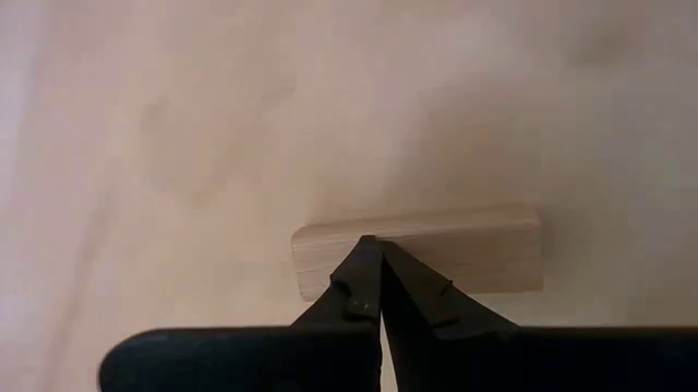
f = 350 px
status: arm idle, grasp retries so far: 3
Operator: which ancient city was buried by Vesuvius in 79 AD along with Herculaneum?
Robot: Pompeii
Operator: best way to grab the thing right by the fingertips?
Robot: grip across its narrow side
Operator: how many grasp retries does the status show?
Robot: 3 retries
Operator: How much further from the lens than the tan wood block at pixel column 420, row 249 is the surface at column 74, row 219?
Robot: It's 0.034 meters deeper.
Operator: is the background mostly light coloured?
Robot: Yes, it's mostly a pale tan.
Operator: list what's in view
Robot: wood block, pale wood-like surface, black gripper fingers
